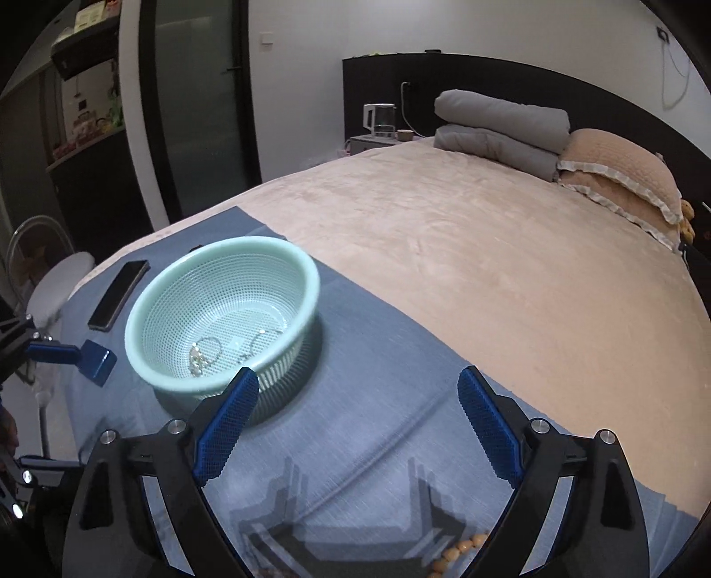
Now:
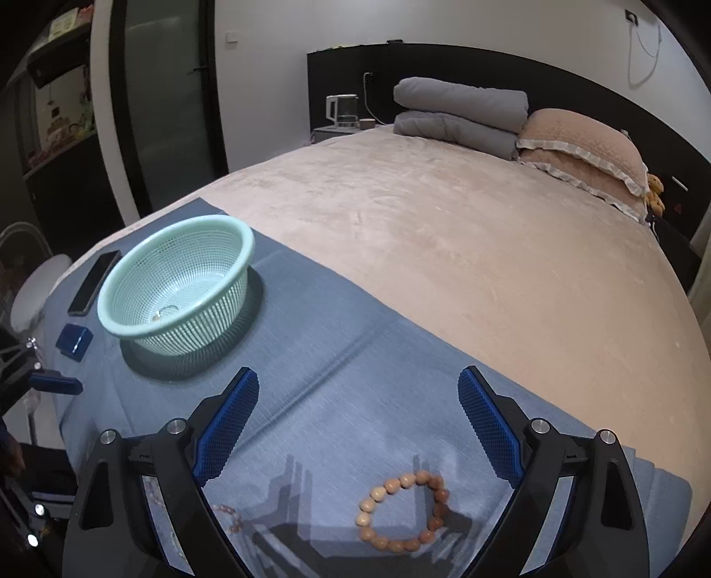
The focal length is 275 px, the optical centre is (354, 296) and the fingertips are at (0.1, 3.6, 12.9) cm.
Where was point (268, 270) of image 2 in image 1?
[325, 304]
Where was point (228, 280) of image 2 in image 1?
[298, 331]
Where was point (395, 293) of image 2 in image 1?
[469, 343]
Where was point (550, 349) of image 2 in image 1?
[605, 399]
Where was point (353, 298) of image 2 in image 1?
[426, 346]
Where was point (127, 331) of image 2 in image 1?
[164, 384]
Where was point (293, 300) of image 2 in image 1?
[360, 345]
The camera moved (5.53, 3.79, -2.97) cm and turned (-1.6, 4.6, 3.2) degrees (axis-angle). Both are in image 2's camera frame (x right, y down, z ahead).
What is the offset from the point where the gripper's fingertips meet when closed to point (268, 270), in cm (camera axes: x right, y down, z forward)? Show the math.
In image 1: (325, 304)
Lens distortion: too large to triangulate
Estimated depth: about 35.1 cm
Right of the camera: about -11.5 cm
Down from the camera: about -3.4 cm
Offset = (right, down, depth) - fingertips = (-11.5, -3.4, 35.1) - (0.1, 3.6, 12.9) = (-11.6, -7.0, 22.2) cm
Would closing now pinch that exact spot? no
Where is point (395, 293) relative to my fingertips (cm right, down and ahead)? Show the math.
In image 1: (469, 343)
Lens distortion: too large to triangulate
Estimated depth: about 31.7 cm
Right of the camera = (x - centre x) * depth / focal length = (395 - 354) * 31.7 / 275 = 4.7 cm
Down from the camera = (y - centre y) * depth / focal length = (293 - 296) * 31.7 / 275 = -0.3 cm
Offset = (right, down, depth) - fingertips = (4.7, -0.3, 31.7) - (0.1, 3.6, 12.9) = (4.6, -3.9, 18.8) cm
Would closing now pinch that exact spot? no
